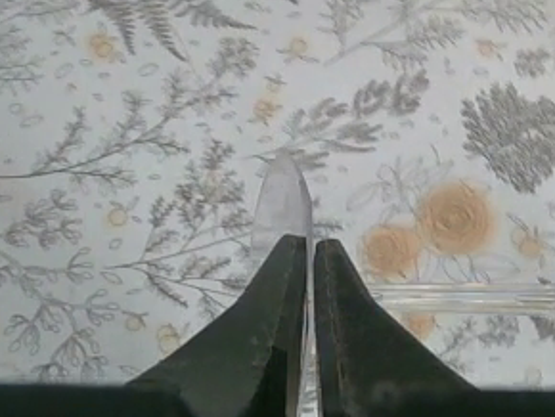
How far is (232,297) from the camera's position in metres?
0.383

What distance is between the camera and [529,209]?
397 mm

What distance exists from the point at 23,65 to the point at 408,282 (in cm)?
23.5

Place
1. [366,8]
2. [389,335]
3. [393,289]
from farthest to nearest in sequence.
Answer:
[366,8]
[393,289]
[389,335]

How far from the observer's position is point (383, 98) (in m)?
0.406

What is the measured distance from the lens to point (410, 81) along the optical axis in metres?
0.409

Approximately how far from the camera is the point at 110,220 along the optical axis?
388mm

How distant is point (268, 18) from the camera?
1.355 feet

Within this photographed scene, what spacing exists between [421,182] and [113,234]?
0.164m

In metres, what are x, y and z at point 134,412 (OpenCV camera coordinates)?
(-0.007, 0.009, 0.035)

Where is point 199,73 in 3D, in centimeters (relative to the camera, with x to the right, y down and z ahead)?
(-4.2, -7.4, 40.5)

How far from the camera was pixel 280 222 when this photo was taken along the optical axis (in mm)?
387

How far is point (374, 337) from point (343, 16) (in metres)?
0.346

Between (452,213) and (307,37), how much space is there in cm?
12.6

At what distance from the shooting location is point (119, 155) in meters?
0.395

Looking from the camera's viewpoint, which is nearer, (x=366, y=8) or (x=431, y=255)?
(x=431, y=255)

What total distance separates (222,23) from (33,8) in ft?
0.341

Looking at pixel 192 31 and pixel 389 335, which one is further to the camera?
pixel 192 31

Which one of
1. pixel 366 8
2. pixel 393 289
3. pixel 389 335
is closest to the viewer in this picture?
pixel 389 335

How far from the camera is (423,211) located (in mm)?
395

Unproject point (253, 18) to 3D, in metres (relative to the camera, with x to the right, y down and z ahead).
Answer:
(-0.013, -0.107, 0.413)

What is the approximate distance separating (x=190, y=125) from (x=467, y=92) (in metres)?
0.154
